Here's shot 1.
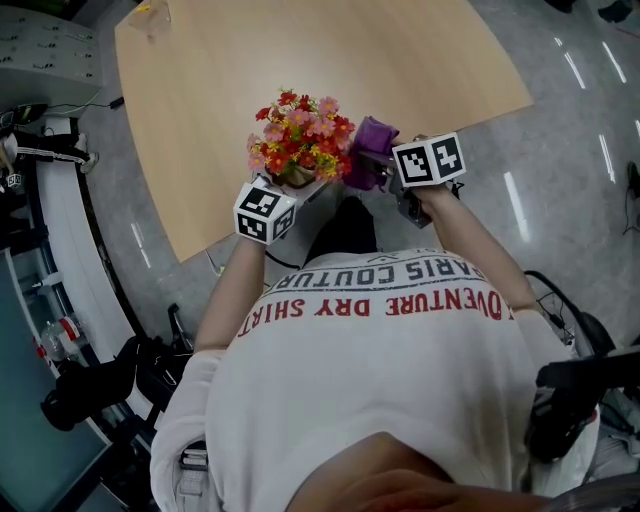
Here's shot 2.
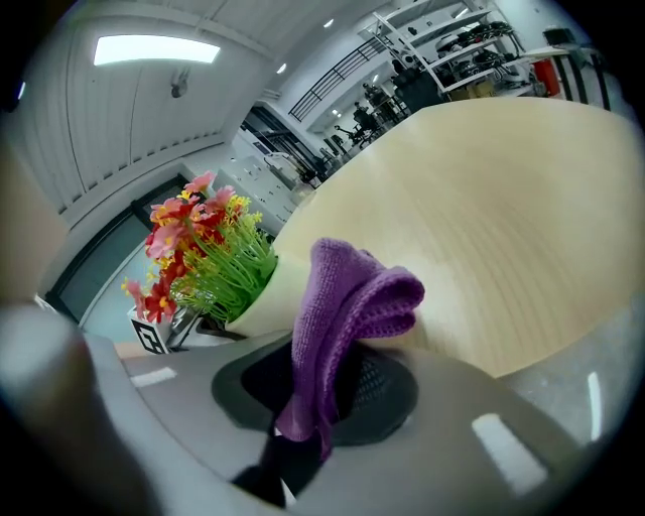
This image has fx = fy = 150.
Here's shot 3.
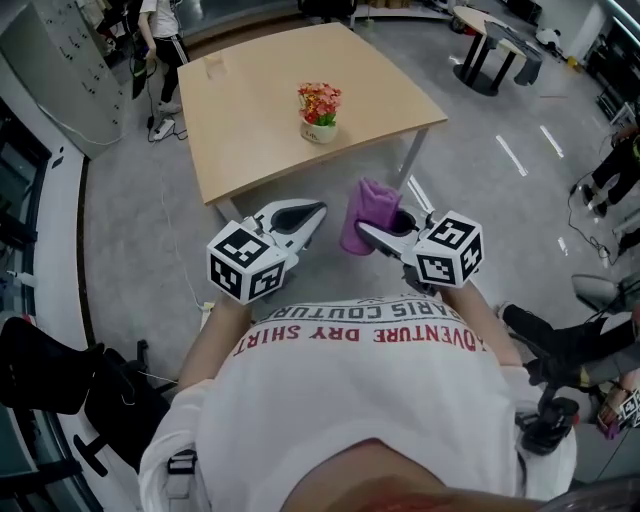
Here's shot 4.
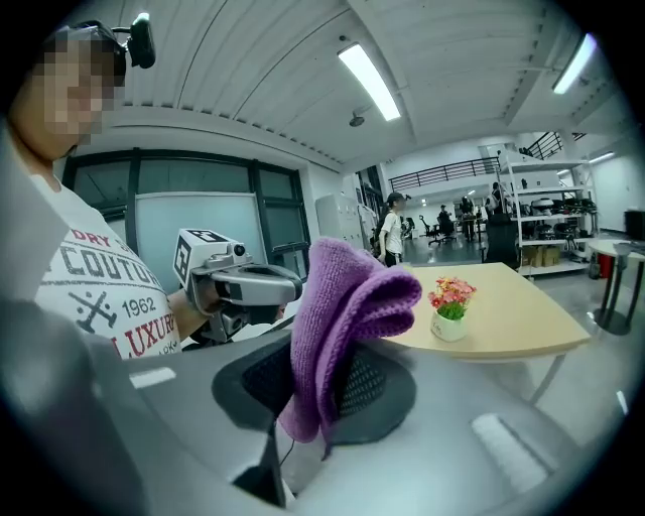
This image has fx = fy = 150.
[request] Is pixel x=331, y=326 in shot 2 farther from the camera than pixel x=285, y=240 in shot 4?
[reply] no
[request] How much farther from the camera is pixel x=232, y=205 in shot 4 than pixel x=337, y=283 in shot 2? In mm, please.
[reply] 1972 millimetres
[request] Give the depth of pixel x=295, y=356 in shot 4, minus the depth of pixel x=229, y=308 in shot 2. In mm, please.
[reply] -72 millimetres
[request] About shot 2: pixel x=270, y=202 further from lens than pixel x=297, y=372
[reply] yes
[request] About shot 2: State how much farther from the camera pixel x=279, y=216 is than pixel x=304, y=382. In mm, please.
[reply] about 2210 millimetres
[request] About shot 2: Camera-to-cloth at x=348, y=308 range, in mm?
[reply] about 66 millimetres
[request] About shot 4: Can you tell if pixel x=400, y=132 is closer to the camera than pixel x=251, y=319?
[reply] no
